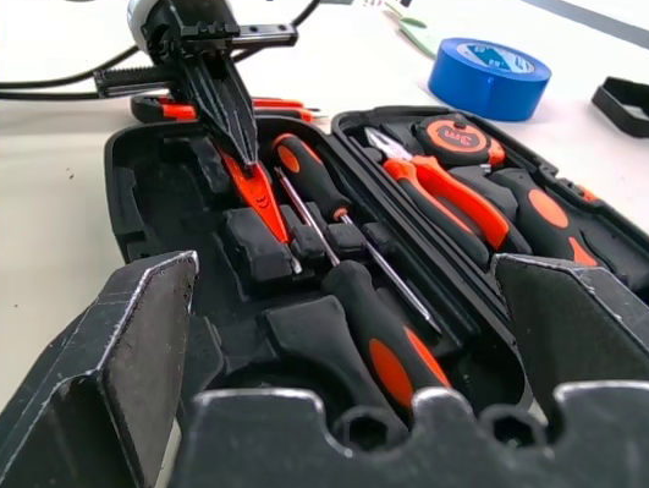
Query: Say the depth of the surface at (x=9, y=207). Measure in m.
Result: Roughly 0.263 metres from the viewpoint.
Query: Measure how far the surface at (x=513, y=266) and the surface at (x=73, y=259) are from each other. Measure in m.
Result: Just about 0.220 metres.
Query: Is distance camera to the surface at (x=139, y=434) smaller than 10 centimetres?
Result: yes
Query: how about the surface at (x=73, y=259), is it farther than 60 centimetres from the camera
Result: no
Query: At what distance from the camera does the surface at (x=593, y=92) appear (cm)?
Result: The depth is 62.8 centimetres.
